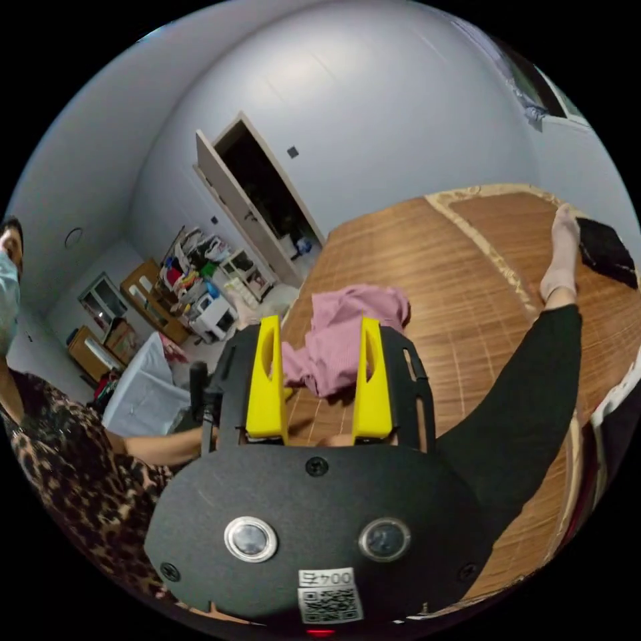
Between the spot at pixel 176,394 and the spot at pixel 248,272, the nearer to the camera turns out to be the spot at pixel 176,394.
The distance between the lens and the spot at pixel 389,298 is 0.49 meters.
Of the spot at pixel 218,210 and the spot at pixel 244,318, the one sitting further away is the spot at pixel 218,210.
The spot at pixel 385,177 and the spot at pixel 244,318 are 1.91 meters apart.
